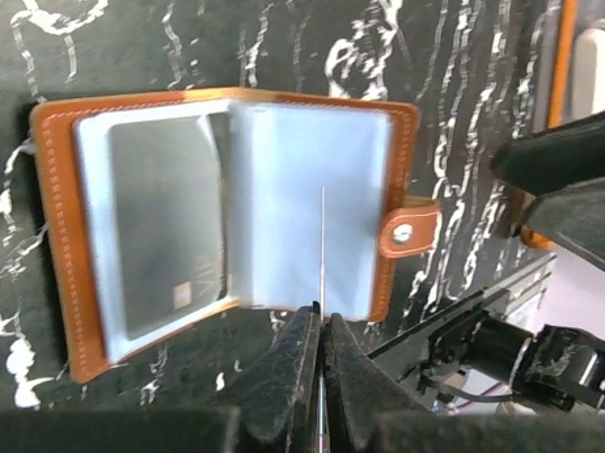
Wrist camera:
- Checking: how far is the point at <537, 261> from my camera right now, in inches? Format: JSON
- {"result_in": 27.8}
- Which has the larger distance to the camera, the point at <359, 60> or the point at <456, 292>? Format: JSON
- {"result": "point at <456, 292>"}
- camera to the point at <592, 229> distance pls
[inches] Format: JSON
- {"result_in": 6.9}
